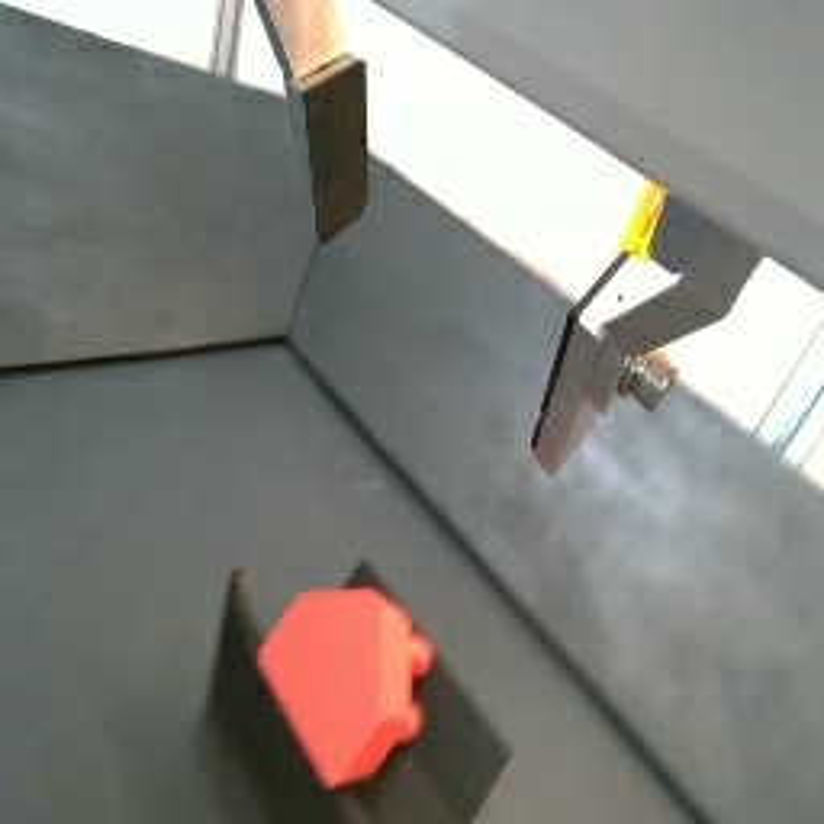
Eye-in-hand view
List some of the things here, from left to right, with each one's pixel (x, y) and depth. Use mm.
red plastic block: [342, 667], 198 mm
black holder: [449, 770], 267 mm

